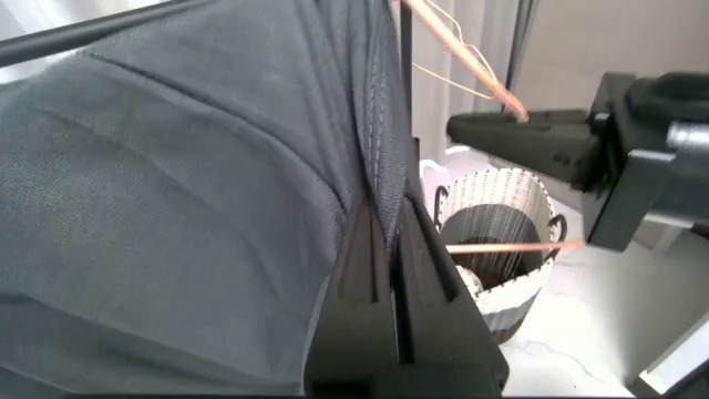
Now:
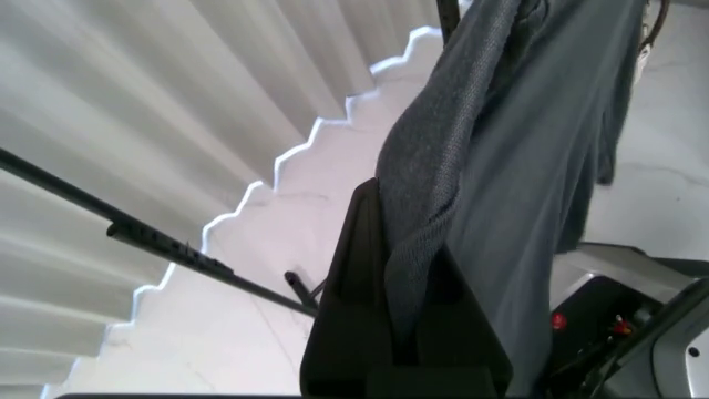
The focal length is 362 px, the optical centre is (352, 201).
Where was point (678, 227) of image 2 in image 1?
out of view
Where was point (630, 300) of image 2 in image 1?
out of view
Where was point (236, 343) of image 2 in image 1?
out of view
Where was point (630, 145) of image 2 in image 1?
[546, 327]
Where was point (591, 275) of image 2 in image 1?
out of view
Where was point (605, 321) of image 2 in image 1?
out of view
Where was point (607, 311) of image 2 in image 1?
out of view
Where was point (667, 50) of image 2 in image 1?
[583, 252]
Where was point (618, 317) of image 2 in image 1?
out of view
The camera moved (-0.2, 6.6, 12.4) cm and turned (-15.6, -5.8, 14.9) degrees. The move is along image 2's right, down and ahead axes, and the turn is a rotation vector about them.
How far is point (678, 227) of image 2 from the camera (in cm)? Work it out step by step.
In image 1: out of view, so can't triangulate
Estimated depth: about 91.1 cm
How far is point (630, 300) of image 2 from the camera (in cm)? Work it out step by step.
In image 1: out of view, so can't triangulate
Estimated depth: about 71.4 cm
